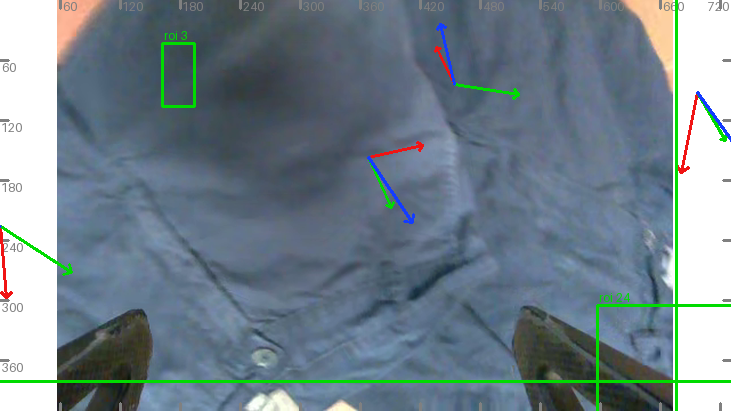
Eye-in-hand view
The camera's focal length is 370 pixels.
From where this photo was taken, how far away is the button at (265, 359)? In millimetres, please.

289 millimetres

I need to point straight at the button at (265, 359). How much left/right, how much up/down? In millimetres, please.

50 millimetres to the left / 159 millimetres down

